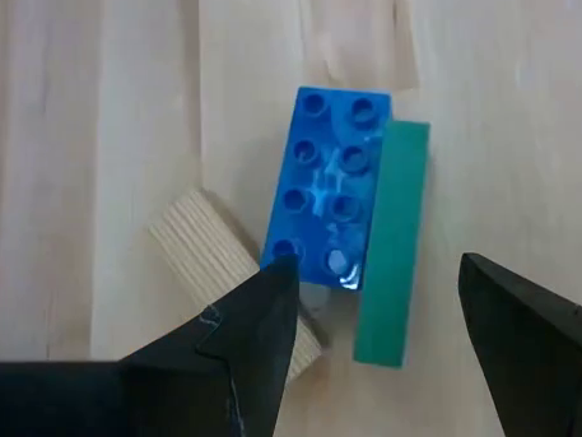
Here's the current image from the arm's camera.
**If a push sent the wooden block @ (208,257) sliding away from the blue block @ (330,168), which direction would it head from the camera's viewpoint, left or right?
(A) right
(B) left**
B

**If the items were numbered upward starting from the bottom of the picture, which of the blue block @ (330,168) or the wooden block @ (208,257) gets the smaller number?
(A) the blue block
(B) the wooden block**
B

